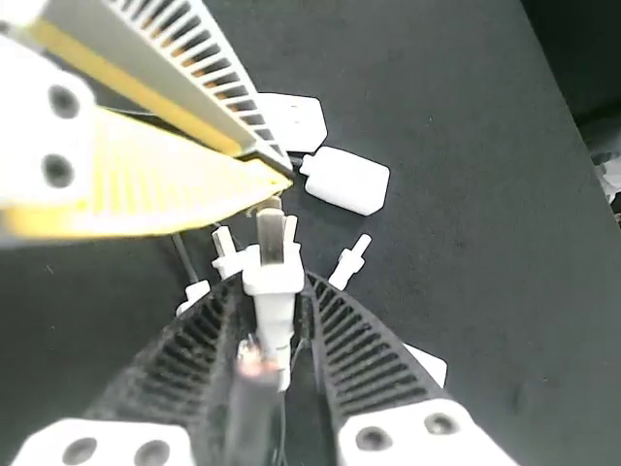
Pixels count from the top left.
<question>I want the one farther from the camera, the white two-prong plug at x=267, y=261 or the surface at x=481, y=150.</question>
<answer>the surface at x=481, y=150</answer>
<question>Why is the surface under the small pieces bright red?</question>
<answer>It isn't red; it's dark grey or black.</answer>
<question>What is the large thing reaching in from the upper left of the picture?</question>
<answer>A yellow and white ribbed gripper finger</answer>
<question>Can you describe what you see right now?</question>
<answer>Black ribbed gripper fingers at the bottom and a yellow and white ribbed gripper at the upper left meet around a small white connector-like piece, with more white pieces lying on a dark surface.</answer>
